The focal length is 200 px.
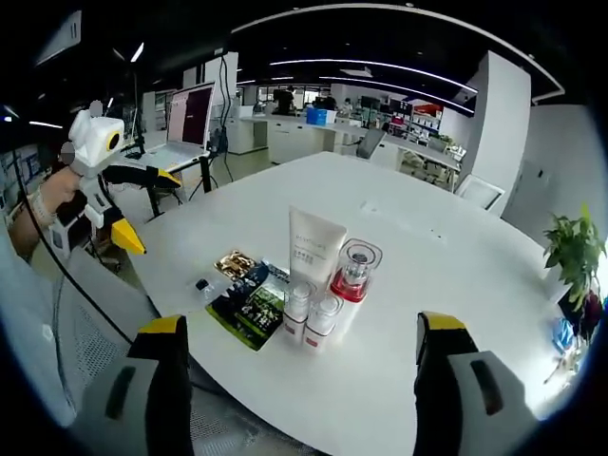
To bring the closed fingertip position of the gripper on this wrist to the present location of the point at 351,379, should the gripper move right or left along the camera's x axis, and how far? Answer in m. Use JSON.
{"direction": "right", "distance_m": 0.055}

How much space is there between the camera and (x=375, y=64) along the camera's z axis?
3451 mm

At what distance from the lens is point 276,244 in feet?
1.41

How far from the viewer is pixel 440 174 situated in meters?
3.17

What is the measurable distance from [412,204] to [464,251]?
27.2cm

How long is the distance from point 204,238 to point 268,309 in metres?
0.24

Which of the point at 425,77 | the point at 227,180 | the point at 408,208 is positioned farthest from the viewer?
the point at 425,77

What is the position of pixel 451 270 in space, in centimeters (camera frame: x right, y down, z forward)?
(36.7, 10.4, 38.4)

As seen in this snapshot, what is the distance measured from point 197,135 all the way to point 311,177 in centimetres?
45.7

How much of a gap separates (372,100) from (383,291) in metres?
5.79

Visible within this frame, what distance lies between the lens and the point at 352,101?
16.495 feet

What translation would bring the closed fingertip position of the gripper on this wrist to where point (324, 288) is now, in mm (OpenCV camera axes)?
(11, 6, 68)

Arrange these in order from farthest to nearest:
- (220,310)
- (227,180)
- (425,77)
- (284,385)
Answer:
(425,77) → (227,180) → (220,310) → (284,385)

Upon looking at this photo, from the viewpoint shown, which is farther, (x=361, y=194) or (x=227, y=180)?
(x=227, y=180)

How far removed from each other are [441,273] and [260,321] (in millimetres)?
401

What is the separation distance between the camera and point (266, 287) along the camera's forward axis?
0.33 meters

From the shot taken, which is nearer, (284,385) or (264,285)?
(284,385)

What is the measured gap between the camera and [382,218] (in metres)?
0.56

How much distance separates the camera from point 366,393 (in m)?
0.18

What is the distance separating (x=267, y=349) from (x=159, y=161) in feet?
2.11

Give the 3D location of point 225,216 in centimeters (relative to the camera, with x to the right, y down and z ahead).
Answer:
(-20.3, -3.2, 50.7)

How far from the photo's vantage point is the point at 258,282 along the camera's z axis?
336 millimetres

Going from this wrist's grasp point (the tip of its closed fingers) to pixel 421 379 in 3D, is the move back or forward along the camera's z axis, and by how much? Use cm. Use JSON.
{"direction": "back", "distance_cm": 7.6}

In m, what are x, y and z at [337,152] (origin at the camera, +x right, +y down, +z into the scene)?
(0.571, -1.208, 3.019)

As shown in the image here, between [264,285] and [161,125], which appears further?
[161,125]

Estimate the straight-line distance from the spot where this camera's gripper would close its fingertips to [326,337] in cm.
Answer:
9.6

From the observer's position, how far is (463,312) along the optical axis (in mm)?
282
